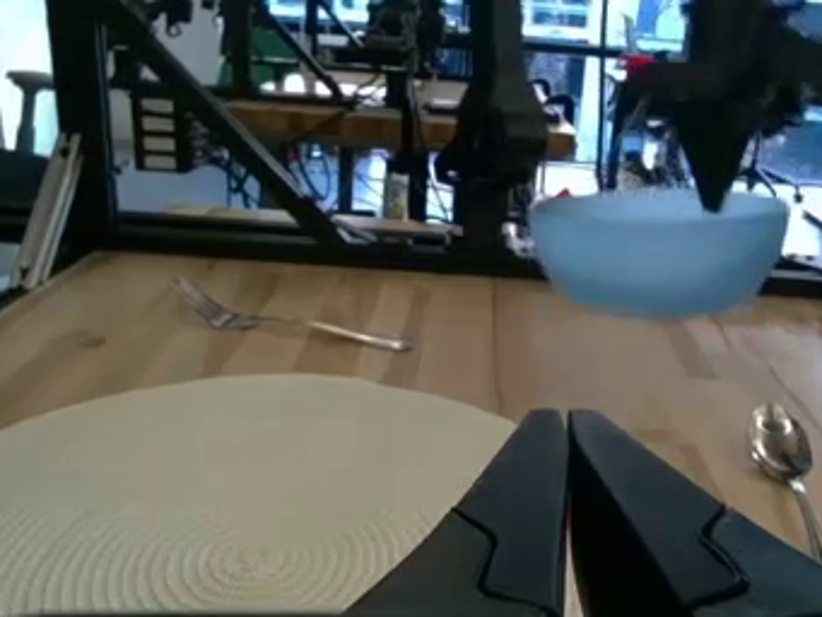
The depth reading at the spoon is 18.4 inches.
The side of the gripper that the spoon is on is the right.
